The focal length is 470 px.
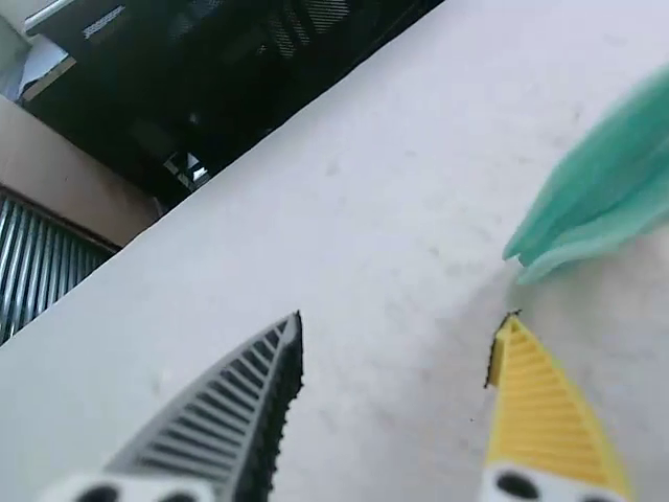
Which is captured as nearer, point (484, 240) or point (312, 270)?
point (484, 240)

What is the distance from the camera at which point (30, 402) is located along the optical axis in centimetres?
43.7

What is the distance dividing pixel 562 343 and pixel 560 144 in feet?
0.476

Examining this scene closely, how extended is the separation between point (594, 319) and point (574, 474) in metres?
0.184

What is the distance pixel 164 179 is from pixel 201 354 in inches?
45.31

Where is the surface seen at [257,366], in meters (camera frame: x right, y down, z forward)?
(-0.018, 0.027, 0.111)

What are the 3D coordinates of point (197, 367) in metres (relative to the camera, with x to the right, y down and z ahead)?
(-0.105, 0.087, 0.359)

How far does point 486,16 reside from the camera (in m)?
0.452

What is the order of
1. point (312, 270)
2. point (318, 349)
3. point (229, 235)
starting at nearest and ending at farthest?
point (318, 349) < point (312, 270) < point (229, 235)

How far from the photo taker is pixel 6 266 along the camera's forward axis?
32.84 inches

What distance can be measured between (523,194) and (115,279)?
400 mm

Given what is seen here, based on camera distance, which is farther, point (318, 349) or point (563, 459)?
point (318, 349)

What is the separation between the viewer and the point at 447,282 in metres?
0.294

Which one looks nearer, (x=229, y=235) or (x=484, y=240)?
(x=484, y=240)

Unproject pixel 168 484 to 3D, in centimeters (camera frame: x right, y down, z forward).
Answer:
(-2.6, 3.7, 7.5)

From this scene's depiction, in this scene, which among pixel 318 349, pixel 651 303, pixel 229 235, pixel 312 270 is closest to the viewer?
pixel 651 303

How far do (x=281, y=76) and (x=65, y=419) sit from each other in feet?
1.456

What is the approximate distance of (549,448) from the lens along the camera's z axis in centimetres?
8.5

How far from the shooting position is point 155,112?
0.569 m

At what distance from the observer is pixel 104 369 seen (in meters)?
0.413

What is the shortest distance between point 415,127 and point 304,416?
0.829 feet

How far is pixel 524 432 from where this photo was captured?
9.0cm

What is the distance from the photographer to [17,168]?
899 millimetres
